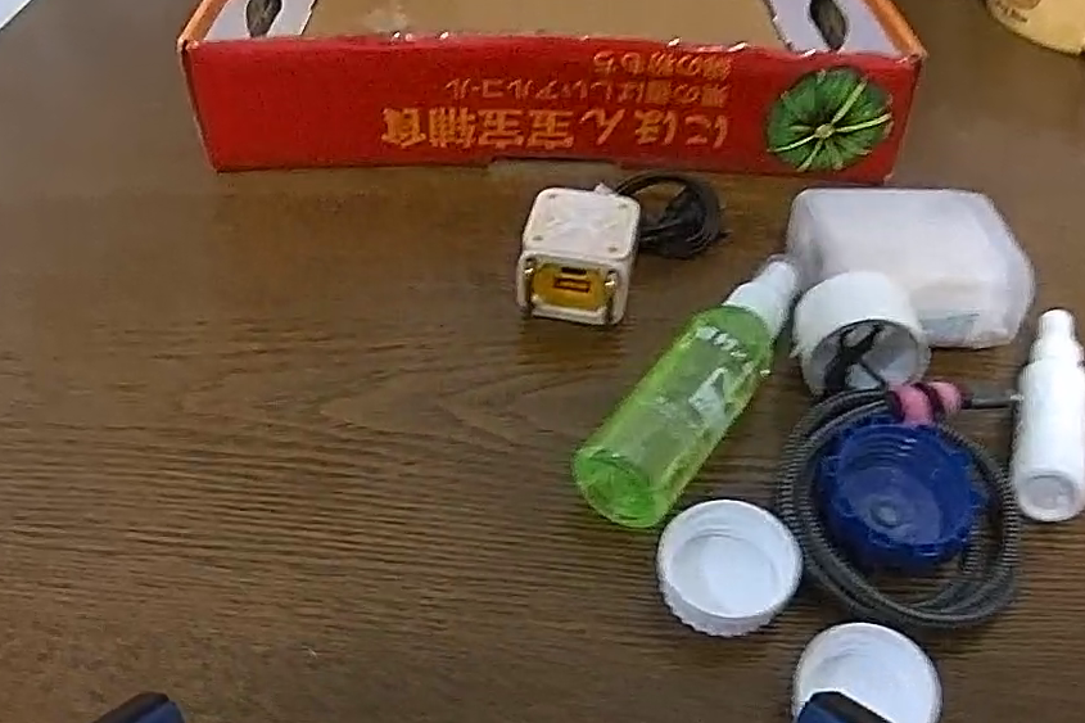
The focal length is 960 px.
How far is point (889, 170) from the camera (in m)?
0.413
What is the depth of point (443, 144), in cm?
41.7
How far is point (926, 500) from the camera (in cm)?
28.6
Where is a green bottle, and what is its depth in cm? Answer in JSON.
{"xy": [642, 457], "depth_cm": 28.1}
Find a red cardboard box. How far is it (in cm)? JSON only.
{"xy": [750, 68], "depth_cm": 37.5}
